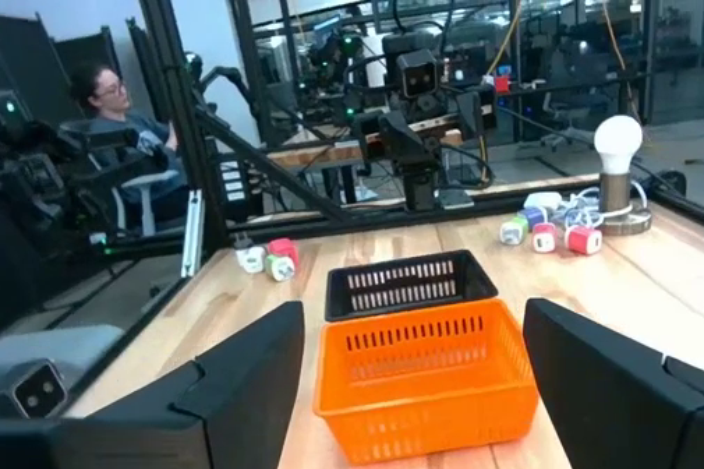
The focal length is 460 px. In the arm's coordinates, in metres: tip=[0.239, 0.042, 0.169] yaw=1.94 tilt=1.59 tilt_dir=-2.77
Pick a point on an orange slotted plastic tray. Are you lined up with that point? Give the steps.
Orange slotted plastic tray: at (438, 397)
Going straight down, the gripper lands: below the image
Gap right in the image ≈ 0.004 m
Gap up in the image ≈ 0.137 m
Image right, in the arm's axes = (cos(yaw), sin(yaw)) = (cos(1.94), sin(1.94)) = (-0.361, 0.933)
Image up, in the arm's axes = (-sin(yaw), cos(yaw)) = (-0.933, -0.361)
Move = gap right × image right + gap up × image up = 0.004 × (-0.361, 0.933) + 0.137 × (-0.933, -0.361) = (-0.129, -0.046) m
Goal = tip + move = (0.239, 0.042) + (-0.129, -0.046) = (0.110, -0.004) m
Distance to move = √((-0.129)² + (-0.046)²) = 0.137 m
Lined up (within 0.02 m)? 0.137 ≥ 0.02, so no
